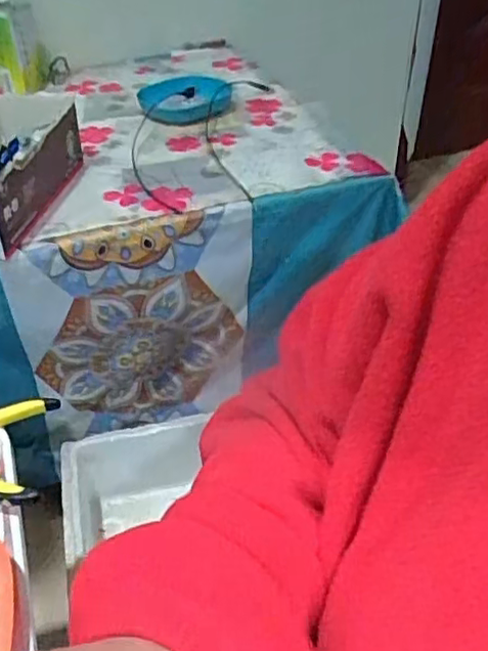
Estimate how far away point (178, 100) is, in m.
1.032
